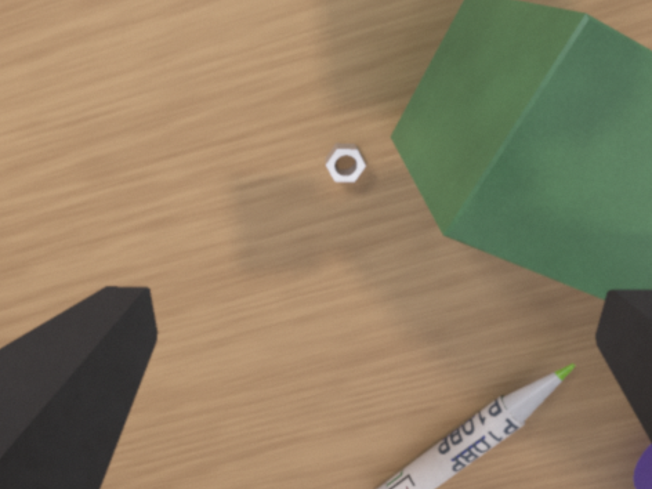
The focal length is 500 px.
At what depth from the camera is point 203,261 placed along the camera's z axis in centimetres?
20.9

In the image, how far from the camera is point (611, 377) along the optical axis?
0.26 meters

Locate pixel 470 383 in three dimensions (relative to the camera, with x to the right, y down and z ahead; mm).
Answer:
(72, 69, 255)

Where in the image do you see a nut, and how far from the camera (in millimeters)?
(350, 171), 188 millimeters

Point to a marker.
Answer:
(463, 446)

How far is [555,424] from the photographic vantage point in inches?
10.79

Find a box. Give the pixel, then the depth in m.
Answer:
(575, 148), 0.110 m

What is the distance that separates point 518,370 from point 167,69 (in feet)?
0.69

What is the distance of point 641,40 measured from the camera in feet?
0.57

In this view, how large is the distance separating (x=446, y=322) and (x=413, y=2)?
14.0cm

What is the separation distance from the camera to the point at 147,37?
16.3cm

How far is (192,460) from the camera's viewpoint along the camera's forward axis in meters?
0.27

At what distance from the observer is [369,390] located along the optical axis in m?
0.25

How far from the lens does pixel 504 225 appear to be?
120 millimetres

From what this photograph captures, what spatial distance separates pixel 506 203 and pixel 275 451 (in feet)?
0.68

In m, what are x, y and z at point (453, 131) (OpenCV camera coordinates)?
(0.035, -0.031, 0.135)

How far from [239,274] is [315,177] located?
5.5 centimetres
